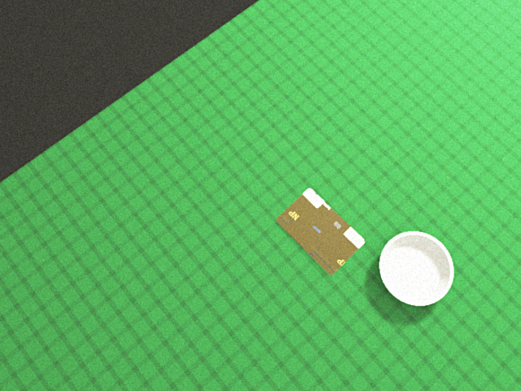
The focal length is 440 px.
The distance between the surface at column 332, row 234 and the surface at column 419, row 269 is 9.8 cm.
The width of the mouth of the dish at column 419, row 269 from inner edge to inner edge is 7.0 cm.
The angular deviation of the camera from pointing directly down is 18 degrees.
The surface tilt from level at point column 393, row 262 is 0 degrees.
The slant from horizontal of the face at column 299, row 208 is 0 degrees.
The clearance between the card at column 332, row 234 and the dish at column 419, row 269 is 2.4 cm.
